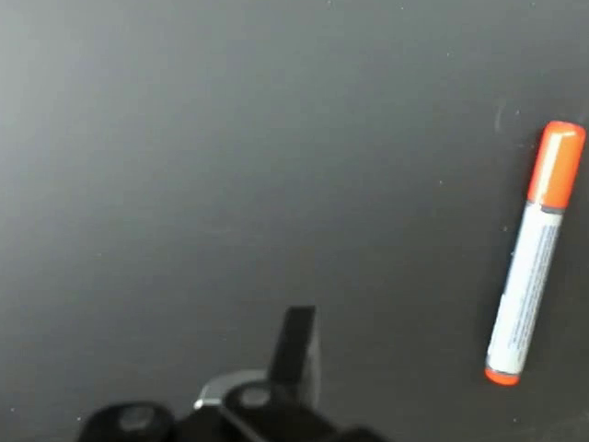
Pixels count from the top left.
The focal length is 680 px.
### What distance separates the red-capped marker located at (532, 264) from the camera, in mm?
About 305 millimetres from the camera.

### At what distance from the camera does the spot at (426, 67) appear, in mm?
It's 299 millimetres away.

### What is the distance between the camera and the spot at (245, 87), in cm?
31 centimetres or so.

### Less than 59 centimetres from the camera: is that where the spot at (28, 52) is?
yes

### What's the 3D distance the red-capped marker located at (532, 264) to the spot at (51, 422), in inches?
approx 10 inches

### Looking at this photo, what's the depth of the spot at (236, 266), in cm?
I'd estimate 33 centimetres.

